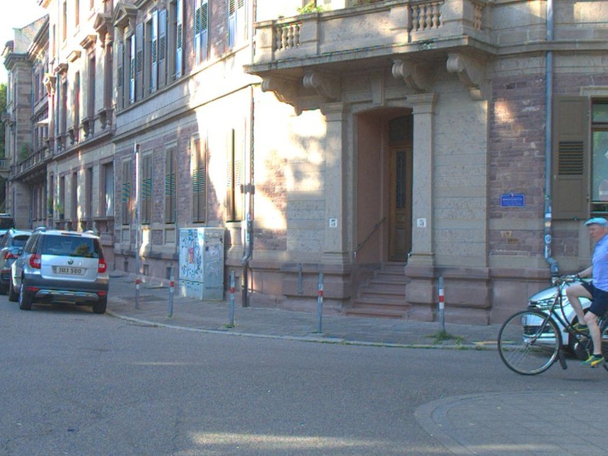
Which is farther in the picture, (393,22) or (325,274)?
(325,274)

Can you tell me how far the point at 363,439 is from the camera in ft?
23.3

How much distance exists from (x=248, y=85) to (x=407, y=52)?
16.0 feet

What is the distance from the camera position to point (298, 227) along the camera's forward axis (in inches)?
815

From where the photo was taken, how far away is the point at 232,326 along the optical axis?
14.9 metres

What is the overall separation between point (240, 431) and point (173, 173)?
21.2 metres

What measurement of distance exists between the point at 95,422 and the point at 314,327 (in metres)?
9.23

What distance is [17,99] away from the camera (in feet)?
217

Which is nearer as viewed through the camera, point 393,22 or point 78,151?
point 393,22

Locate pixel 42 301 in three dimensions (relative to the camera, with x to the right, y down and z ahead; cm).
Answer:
(-508, 137, 1906)

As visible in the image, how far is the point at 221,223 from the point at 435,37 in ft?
24.5

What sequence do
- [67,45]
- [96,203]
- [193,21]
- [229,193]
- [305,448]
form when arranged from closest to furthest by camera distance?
[305,448]
[229,193]
[193,21]
[96,203]
[67,45]

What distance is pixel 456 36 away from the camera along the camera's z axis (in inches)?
689

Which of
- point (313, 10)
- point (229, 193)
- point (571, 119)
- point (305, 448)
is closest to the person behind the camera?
point (305, 448)

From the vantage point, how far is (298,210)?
2067cm

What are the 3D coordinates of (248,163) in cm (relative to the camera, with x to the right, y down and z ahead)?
(-123, -137, 2201)

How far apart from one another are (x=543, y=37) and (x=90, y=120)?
25015 mm

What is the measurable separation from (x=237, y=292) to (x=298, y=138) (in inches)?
141

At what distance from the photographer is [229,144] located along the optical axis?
2328 centimetres

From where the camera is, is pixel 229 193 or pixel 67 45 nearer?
pixel 229 193

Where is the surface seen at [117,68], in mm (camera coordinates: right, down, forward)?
(-6541, -5355, 34758)

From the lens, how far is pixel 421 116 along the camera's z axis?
1889 centimetres

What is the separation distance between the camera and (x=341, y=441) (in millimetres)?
6942
